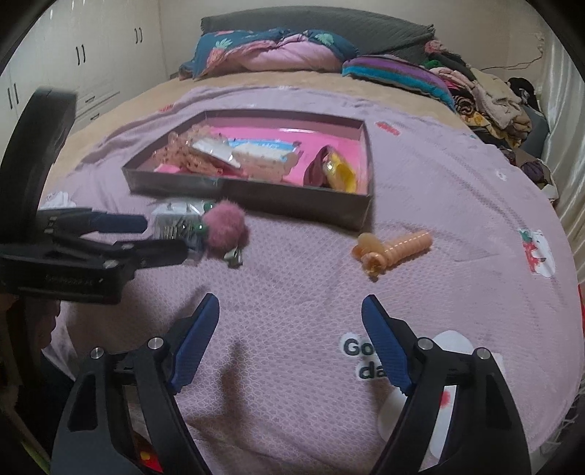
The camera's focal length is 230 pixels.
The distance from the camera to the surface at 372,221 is twenty-one centimetres.
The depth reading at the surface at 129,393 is ten centimetres.
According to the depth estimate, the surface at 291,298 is sixteen centimetres from the camera.
